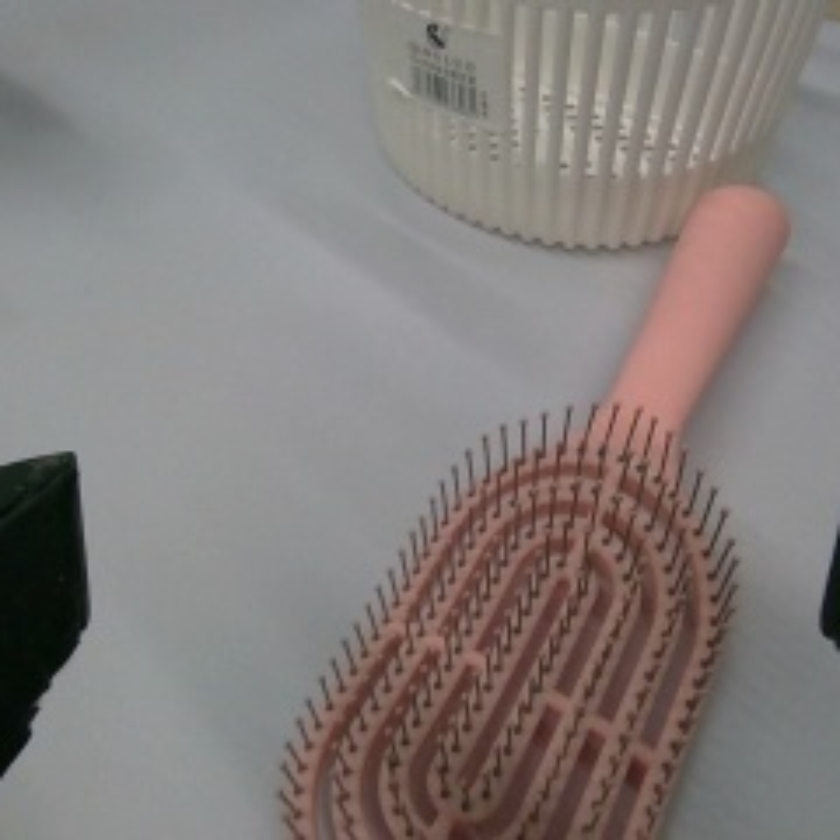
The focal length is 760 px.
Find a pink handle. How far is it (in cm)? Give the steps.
Position in the image: (736, 232)
Endpoints: (660, 284), (741, 325)
Size in the image = √((741 − 660)² + (325 − 284)²) = 91 px
Actual size ≈ 2.4 cm
Depth = focal length × actual size / size in the image = 760 × 2.4 / 91 = 20.0 cm
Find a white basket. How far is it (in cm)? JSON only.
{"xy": [575, 113], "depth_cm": 21.8}
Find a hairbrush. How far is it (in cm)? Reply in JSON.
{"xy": [498, 719], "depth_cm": 15.9}
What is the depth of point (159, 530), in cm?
20.9
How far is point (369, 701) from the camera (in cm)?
16.6
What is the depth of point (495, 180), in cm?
24.8
